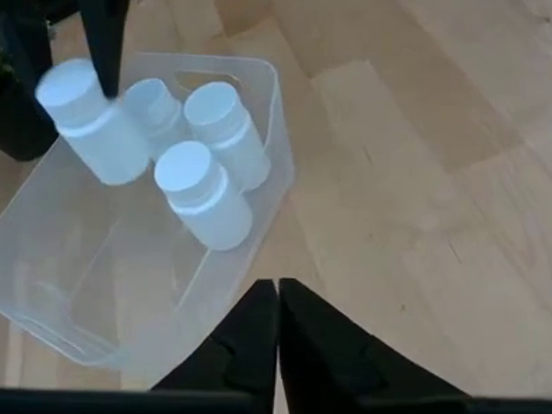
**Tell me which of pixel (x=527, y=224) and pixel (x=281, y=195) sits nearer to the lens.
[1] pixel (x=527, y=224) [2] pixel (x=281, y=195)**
[1] pixel (x=527, y=224)

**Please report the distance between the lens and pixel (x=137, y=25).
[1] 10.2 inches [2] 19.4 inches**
[2] 19.4 inches

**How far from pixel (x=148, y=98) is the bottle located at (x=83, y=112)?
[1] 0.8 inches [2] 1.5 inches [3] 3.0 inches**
[3] 3.0 inches

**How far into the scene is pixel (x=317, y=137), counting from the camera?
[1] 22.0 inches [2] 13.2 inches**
[2] 13.2 inches

